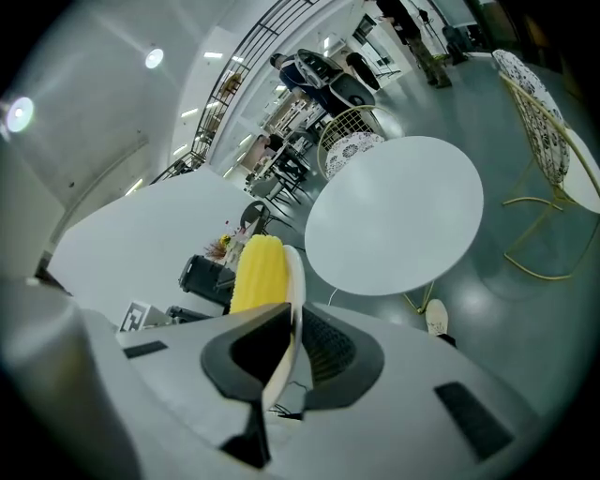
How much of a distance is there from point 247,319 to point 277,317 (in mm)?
22

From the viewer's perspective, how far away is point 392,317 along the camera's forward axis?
0.649m

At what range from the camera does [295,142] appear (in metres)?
4.264

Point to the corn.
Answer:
[257,273]

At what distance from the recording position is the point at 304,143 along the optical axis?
4.050 metres

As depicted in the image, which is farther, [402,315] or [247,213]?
[247,213]

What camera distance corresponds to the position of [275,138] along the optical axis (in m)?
2.777

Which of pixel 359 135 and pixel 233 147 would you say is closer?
pixel 359 135

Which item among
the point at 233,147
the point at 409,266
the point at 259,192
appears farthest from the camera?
the point at 233,147

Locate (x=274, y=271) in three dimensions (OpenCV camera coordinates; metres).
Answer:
(-0.023, 0.031, 0.124)

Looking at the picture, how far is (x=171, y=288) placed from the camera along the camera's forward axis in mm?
1737

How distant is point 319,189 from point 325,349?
2218 mm

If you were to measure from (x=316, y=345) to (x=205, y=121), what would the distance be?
6.492m

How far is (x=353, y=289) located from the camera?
0.872 ft

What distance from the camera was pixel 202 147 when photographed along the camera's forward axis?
14.807ft

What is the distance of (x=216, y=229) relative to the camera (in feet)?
8.856

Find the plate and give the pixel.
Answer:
(293,294)

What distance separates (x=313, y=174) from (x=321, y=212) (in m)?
2.412

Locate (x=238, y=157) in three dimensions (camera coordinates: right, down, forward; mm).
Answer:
(-2356, -3060, 4821)

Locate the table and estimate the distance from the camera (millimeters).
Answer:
(394, 228), 267 millimeters
